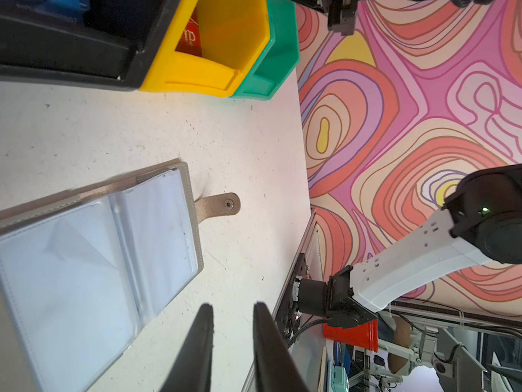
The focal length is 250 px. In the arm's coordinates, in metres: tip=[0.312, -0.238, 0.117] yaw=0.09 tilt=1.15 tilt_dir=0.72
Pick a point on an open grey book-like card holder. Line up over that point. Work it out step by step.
Open grey book-like card holder: pixel (60, 266)
Going straight down, the gripper lands at: (79, 283)
Error right in the image ≈ -0.010 m
Error up in the image ≈ 0.011 m
Image right, in the arm's axes = (cos(yaw), sin(yaw)) = (cos(0.09), sin(0.09)) = (0.996, 0.090)
Image up, in the arm's axes = (-sin(yaw), cos(yaw)) = (-0.090, 0.996)
Move = error right × image right + error up × image up = -0.010 × (0.996, 0.090) + 0.011 × (-0.090, 0.996) = (-0.011, 0.010) m
New position = tip + move = (0.312, -0.238) + (-0.011, 0.010) = (0.301, -0.228) m
Distance to move = √((-0.011)² + 0.010²) = 0.015 m
Lined up already (within 0.02 m)? 0.015 < 0.02, so yes
